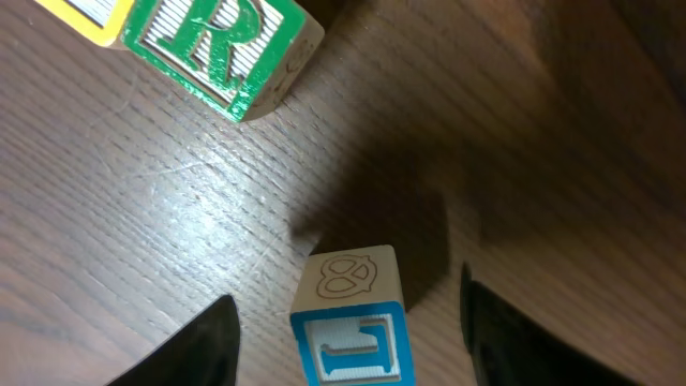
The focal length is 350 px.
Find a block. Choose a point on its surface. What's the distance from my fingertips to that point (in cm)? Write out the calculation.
Where the fingertips would meet: at (338, 319), depth ≈ 9.5 cm
Block: at (348, 326), depth ≈ 9.0 cm
Forward = object depth − fingertip depth = 9.0 − 9.5 = -0.5 cm
Right of the fingertips ≈ 0.3 cm
Down from the fingertips ≈ 0.0 cm
Distance = √(forward² + right² + down²) = √((-0.5)² + 0.3² + 0.0²) = 0.6 cm
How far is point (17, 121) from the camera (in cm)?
11.1
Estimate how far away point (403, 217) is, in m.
0.11
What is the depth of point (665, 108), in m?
0.10
